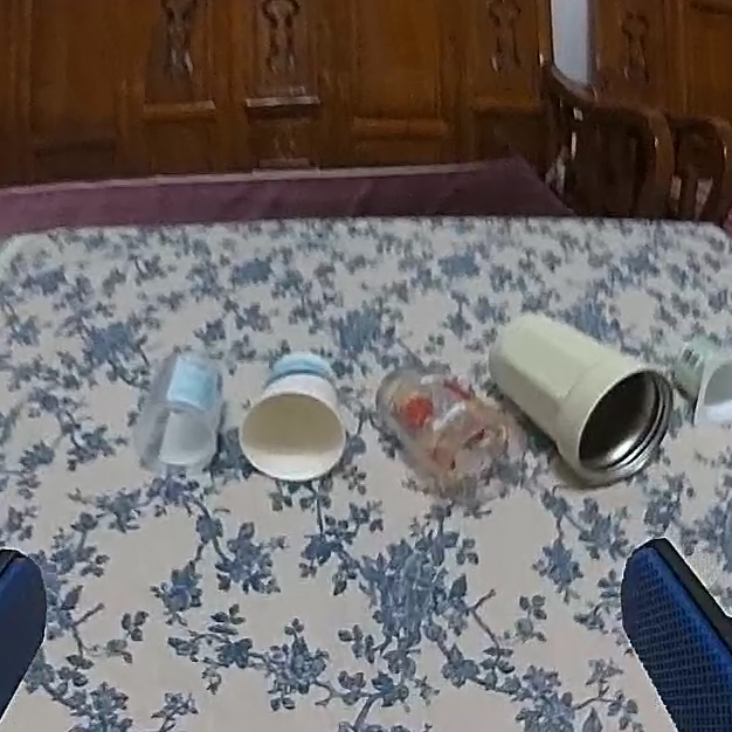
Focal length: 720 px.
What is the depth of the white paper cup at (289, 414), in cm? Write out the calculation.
Real size ≈ 6.7 cm
Edges: (258, 397), (345, 444)
Size in the image = √((345 - 258)² + (444 - 397)²) = 99 px
Distance = focal length × real size / size in the image = 720 × 6.7 / 99 = 48.7 cm
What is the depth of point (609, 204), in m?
1.16
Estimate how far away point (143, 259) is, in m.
0.81
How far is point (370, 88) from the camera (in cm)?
147.8
